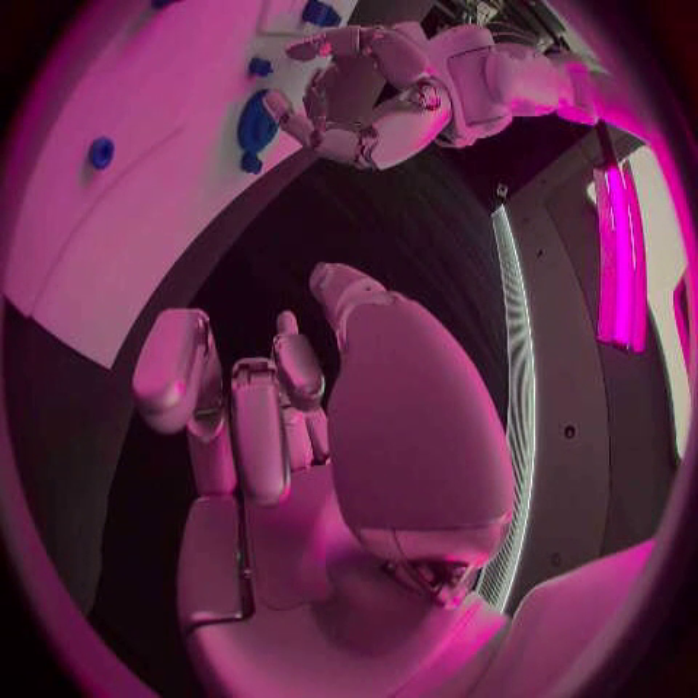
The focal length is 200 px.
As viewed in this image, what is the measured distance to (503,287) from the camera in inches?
69.02

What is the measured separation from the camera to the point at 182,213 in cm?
13.2

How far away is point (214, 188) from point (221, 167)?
2.0 centimetres

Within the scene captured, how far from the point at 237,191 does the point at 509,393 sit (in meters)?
2.105

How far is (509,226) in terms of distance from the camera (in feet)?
5.899

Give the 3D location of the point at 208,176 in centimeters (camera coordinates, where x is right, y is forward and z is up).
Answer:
(-13.6, 13.8, 13.7)

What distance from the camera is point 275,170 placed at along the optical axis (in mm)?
267

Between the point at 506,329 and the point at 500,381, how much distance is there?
0.565m

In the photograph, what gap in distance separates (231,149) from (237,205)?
94 mm

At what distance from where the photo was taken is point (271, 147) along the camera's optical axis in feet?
0.670

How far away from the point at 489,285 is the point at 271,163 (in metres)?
1.994

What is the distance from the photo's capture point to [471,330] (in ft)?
4.002

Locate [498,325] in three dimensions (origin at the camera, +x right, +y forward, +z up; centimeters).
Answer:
(142.5, 149.5, 17.0)

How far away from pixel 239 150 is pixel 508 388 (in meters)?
2.133

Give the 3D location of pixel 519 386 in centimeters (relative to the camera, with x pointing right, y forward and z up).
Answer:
(158.6, 134.8, -27.8)

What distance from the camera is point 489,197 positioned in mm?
1982

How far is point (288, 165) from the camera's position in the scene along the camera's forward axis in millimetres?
294

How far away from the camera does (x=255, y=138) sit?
15.4cm
